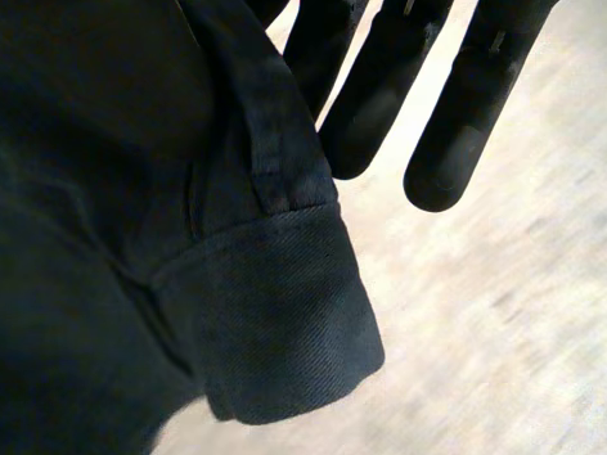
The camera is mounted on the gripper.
Prompt: What's the range from the camera to the point at (589, 431), in cm? Just the number.
Response: 64.5

Prompt: What's the range from the camera to the point at (571, 185), in cm? Just the number.
Response: 75.4

Prompt: What's the range from the camera to the point at (585, 231), in cm? Just the number.
Response: 73.2

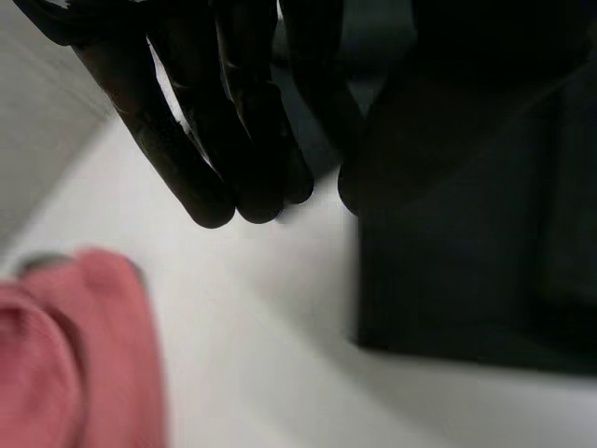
Prompt: What's the range from the camera to the point at (360, 326), in cm? Just the number.
Response: 21.4

Prompt: What's the range from the camera to the point at (184, 335), in cm? Just the number.
Response: 28.9

Prompt: What's the range from the camera to the point at (20, 161), in cm? Just the number.
Response: 59.6

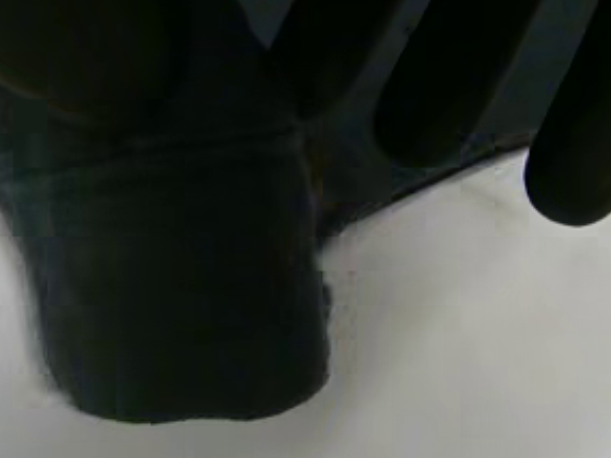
Prompt: What's the range from the camera to the point at (594, 173), in cm? Just the number.
Response: 12.3

Prompt: What's the range from the camera to the point at (424, 405), in cm? Just the number.
Response: 28.1

Prompt: What's the range from the camera to the point at (353, 142), in cm? Just the number.
Response: 30.1

